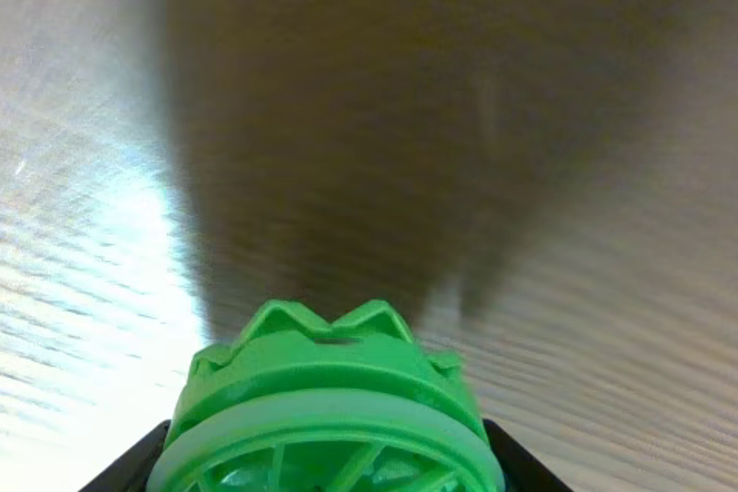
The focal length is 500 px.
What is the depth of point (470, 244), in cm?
9.9
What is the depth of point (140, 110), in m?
0.086
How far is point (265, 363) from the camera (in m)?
0.068
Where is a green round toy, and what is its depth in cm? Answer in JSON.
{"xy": [325, 454], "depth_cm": 6.8}
